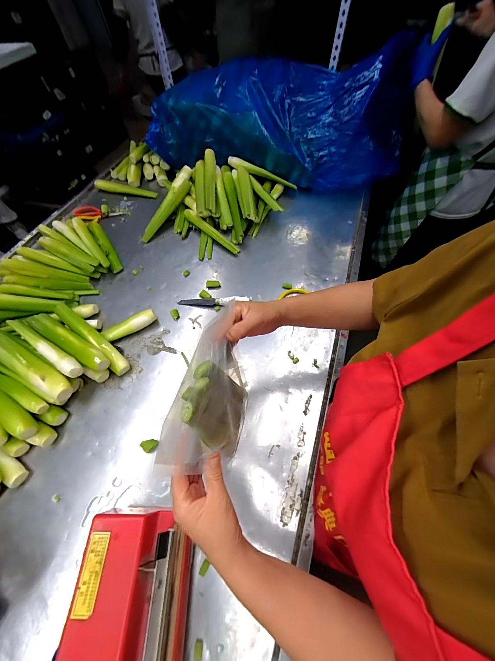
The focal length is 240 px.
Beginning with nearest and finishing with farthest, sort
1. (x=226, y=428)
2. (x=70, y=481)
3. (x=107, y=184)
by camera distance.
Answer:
1. (x=226, y=428)
2. (x=70, y=481)
3. (x=107, y=184)

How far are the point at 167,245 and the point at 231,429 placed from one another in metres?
0.663

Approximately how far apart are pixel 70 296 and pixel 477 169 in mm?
1226

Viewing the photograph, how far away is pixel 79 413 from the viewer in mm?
549

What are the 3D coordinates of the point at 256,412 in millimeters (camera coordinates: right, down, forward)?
(19, 179, 524)

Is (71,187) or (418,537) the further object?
(71,187)

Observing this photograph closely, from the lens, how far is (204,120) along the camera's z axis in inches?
31.72

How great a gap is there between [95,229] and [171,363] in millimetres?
590

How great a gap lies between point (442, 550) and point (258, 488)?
13.61 inches

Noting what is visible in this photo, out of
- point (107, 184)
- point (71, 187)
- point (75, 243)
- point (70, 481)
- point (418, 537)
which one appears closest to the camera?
point (418, 537)

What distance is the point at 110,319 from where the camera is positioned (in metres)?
0.677

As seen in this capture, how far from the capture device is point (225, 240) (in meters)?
0.786

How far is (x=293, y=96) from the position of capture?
0.752 m

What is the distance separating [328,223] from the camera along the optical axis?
0.800 m

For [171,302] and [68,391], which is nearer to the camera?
[68,391]

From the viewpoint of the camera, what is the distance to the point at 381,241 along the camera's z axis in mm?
984

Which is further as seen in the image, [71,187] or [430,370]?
[71,187]

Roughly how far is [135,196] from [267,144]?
53.6 centimetres

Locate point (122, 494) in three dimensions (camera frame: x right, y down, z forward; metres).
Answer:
(-0.241, 0.314, 0.461)

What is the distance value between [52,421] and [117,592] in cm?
34.9

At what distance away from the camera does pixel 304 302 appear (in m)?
0.400

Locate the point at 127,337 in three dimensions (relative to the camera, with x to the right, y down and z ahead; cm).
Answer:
(-32.2, 1.9, 64.2)

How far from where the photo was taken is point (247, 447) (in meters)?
0.488
